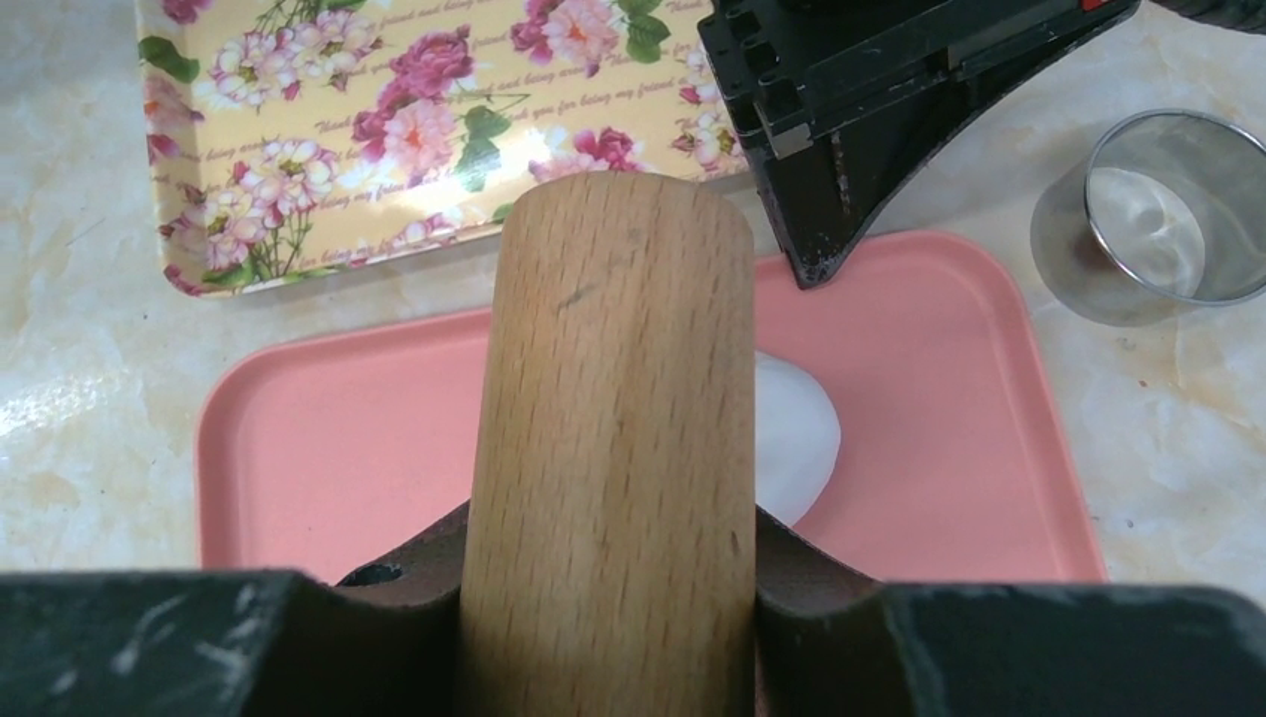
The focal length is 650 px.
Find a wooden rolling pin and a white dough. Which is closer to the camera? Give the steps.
Wooden rolling pin: at (608, 574), depth ≈ 6.5 cm
White dough: at (797, 421), depth ≈ 22.0 cm
Compare the depths: 6.5 < 22.0
Closer: wooden rolling pin
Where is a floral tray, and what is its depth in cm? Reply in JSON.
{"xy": [357, 120], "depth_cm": 26.9}
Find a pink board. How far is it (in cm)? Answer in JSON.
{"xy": [341, 417], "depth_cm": 24.6}
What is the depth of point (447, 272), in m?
0.26
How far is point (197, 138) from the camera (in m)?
0.27
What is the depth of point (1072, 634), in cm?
3.1
